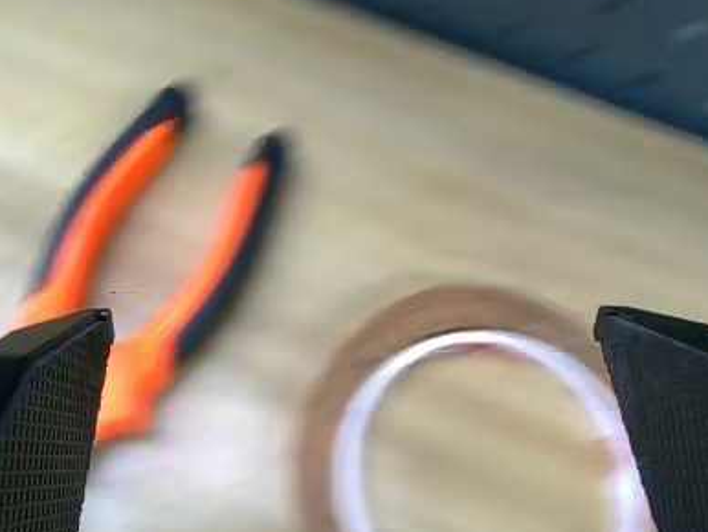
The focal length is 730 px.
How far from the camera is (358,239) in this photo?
0.229 metres

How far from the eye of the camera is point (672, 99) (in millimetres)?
256

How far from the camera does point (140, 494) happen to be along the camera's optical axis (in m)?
0.188

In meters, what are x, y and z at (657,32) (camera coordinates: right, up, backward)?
(0.094, 0.073, -0.234)

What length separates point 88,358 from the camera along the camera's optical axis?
92 mm

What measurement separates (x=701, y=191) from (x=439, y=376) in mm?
120

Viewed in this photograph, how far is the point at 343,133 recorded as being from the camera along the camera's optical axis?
9.55 inches

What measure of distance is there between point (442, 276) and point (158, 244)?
0.088m

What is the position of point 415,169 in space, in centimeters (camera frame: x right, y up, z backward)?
(2.0, 3.2, -24.3)

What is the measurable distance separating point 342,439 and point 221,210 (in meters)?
0.078

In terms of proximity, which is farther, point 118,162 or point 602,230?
point 602,230

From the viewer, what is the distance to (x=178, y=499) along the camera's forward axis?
190 millimetres

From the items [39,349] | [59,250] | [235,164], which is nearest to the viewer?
[39,349]

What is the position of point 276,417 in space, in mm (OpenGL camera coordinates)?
(-22, -43, -203)

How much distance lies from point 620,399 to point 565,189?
158mm

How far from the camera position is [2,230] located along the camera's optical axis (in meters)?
0.206

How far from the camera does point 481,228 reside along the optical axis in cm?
23.9

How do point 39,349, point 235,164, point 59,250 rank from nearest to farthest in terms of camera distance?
point 39,349 < point 59,250 < point 235,164

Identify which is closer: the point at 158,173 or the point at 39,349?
the point at 39,349

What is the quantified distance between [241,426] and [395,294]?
6.2 cm

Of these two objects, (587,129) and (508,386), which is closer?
(508,386)

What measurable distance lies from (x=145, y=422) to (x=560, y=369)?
0.404ft

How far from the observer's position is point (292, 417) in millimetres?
204
